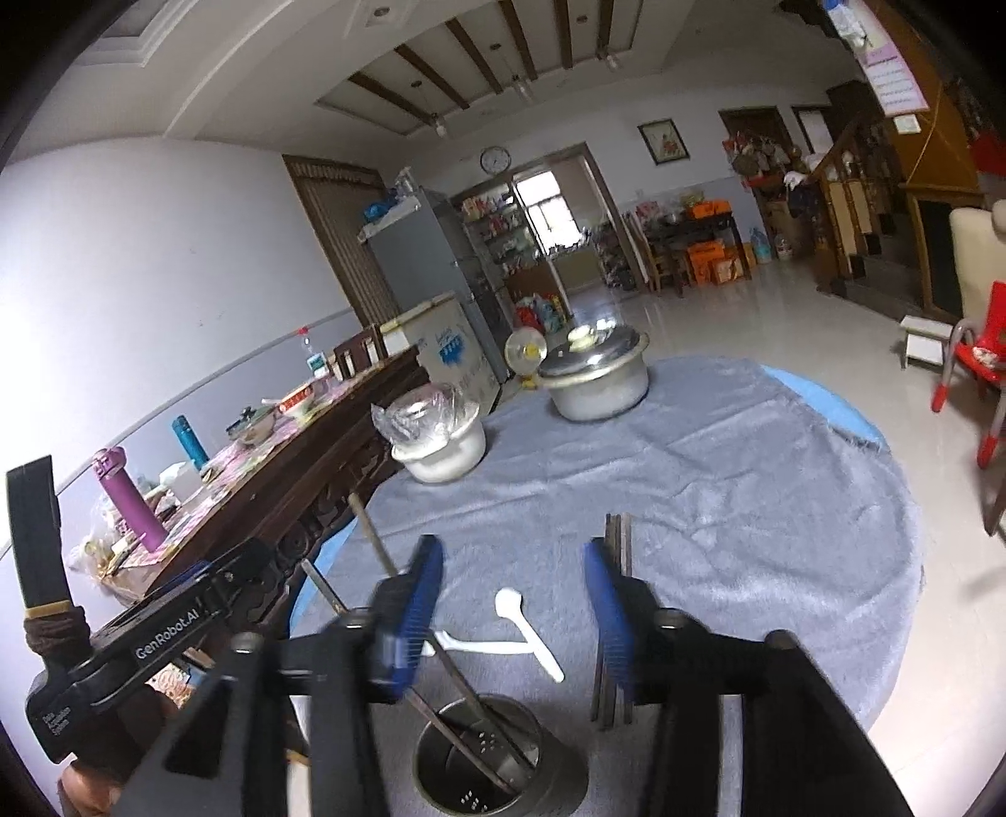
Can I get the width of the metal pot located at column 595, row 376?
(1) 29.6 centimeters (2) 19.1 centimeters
2
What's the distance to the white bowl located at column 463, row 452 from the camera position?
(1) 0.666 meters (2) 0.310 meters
1
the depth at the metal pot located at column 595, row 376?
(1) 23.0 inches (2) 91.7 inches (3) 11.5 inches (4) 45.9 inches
1
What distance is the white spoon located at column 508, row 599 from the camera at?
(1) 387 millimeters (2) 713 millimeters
1
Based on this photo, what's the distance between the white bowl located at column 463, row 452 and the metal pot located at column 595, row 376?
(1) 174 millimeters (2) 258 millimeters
2
